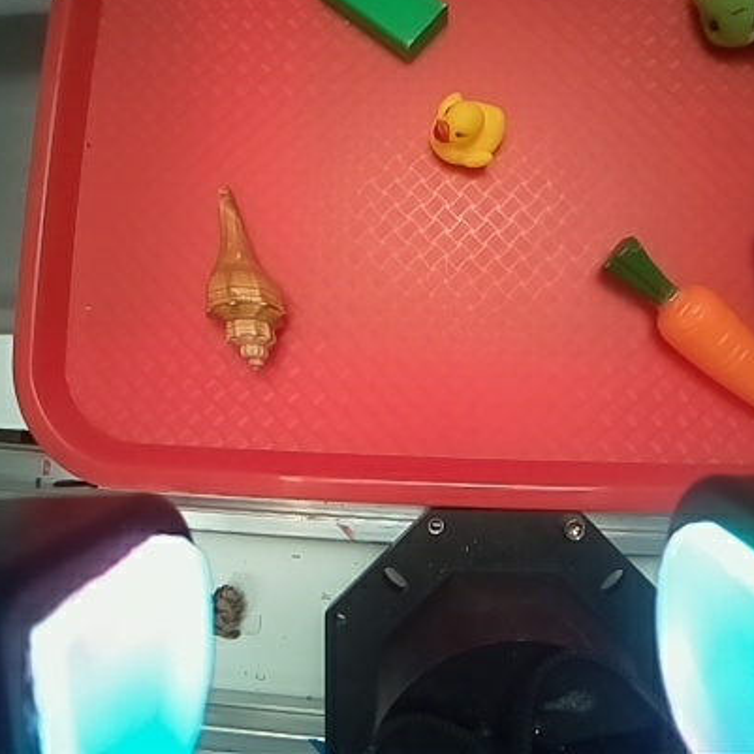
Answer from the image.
In a left-right mirrored copy of this photo, which side shows the brown shell at (x=243, y=294), right or left?
A. left
B. right
Answer: B. right
Looking from the camera, where would a wedge on the brown shell at (x=243, y=294) stop it from drifting sideways into the yellow rubber duck at (x=469, y=128), right or left?
A. left
B. right
Answer: B. right
Which way would a fan aimed from the yellow rubber duck at (x=469, y=128) at the carrot at (x=698, y=322) push the air, right or left as seen by the camera?
A. left
B. right
Answer: B. right
